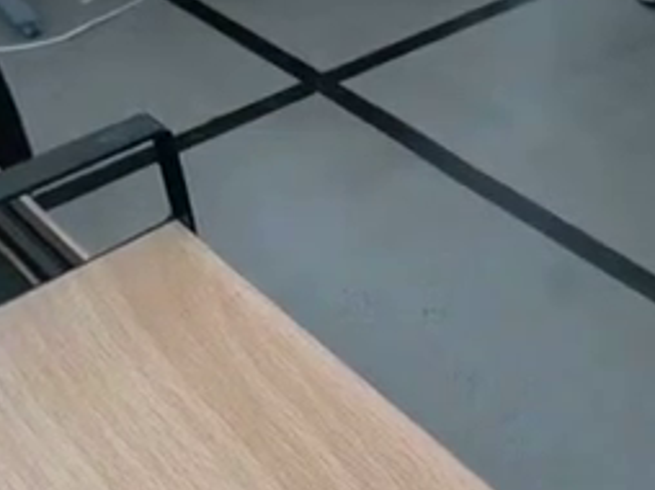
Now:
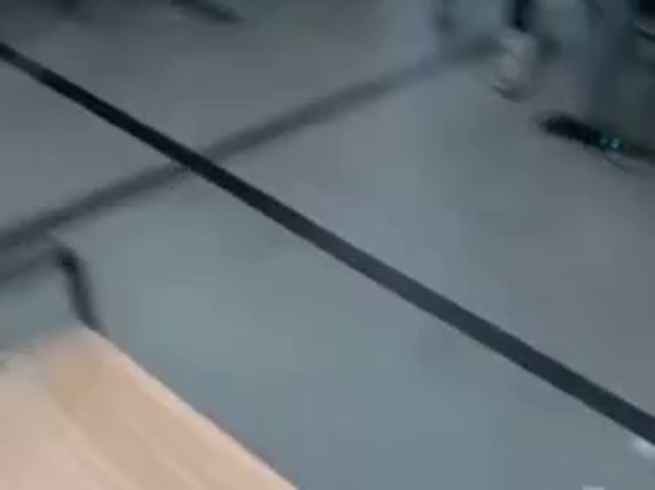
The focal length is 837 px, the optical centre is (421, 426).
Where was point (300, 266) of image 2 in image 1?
[425, 192]
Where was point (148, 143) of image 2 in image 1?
[273, 62]
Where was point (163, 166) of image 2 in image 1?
[286, 85]
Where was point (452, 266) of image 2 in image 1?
[586, 194]
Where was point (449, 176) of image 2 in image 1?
[586, 96]
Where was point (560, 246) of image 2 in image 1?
out of view
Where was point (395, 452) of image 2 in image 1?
[518, 389]
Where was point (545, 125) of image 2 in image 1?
out of view
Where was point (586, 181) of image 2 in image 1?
out of view
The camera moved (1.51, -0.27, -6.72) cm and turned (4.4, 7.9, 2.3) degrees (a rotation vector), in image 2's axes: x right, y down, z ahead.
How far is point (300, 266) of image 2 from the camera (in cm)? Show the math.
In image 1: (425, 192)
Lens distortion: small
With the camera's turn undone = (425, 192) rotated by (-4.4, -7.9, -2.3) degrees = (302, 261)
Shift in y = 261 − 266 = -5 px, too small to triangulate
Depth ≈ 199.5 cm
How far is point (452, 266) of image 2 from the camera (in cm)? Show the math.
In image 1: (586, 194)
Lens distortion: small
With the camera's turn undone = (586, 194) rotated by (-4.4, -7.9, -2.3) degrees = (459, 261)
Shift in x = 459 − 452 = 7 px, too small to triangulate
Depth ≈ 205.3 cm
